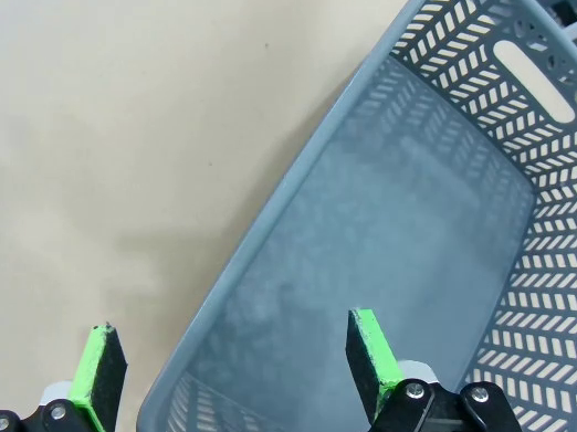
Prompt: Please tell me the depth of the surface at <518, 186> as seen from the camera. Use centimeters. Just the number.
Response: 31.4

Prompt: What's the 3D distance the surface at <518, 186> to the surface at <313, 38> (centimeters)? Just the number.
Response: 21.6

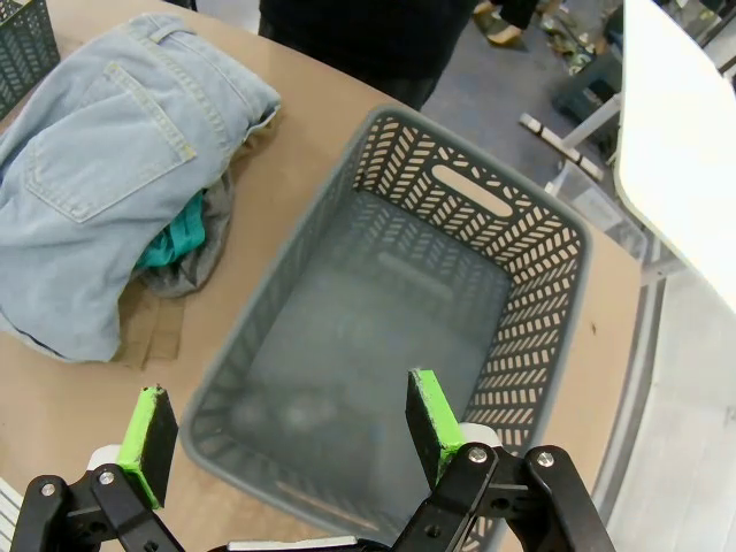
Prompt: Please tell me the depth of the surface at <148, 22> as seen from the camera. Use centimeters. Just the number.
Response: 29.6

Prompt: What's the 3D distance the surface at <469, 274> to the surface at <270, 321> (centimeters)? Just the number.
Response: 21.0

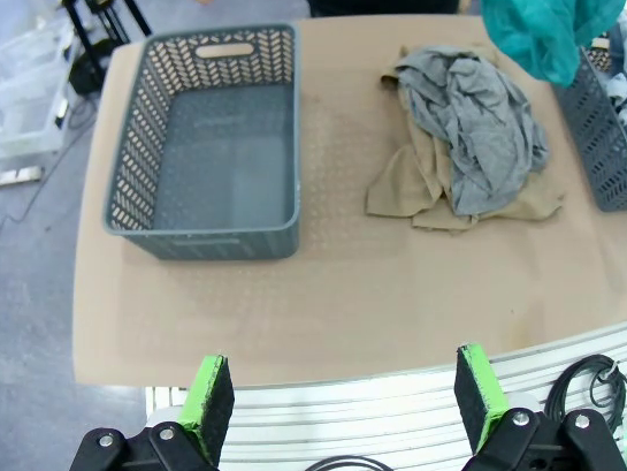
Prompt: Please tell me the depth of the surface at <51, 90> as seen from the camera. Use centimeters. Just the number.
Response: 171.6

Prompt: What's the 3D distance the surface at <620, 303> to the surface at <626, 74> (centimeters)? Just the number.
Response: 34.8

